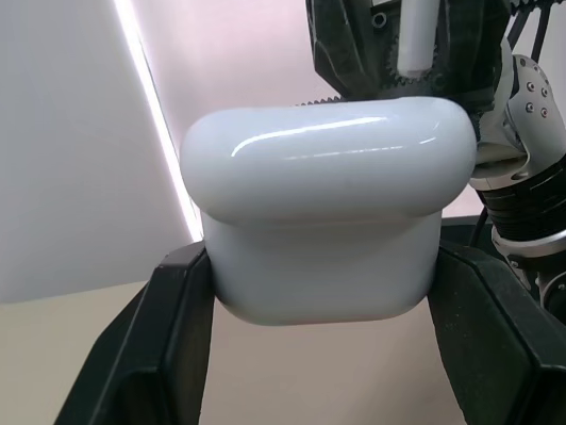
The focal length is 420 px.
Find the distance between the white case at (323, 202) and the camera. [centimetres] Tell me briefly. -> The white case at (323, 202) has a depth from the camera of 7.0 centimetres.
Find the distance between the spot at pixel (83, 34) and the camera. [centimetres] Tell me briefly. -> The spot at pixel (83, 34) has a depth from the camera of 86.8 centimetres.
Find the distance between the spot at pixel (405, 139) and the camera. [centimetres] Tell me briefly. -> The spot at pixel (405, 139) has a depth from the camera of 6.8 centimetres.
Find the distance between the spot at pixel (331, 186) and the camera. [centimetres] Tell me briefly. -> The spot at pixel (331, 186) has a depth from the camera of 6.9 centimetres.
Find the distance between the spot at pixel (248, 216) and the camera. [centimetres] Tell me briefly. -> The spot at pixel (248, 216) has a depth from the camera of 7.3 centimetres.
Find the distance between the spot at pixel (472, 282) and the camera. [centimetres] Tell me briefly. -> The spot at pixel (472, 282) has a depth from the camera of 7.3 centimetres.
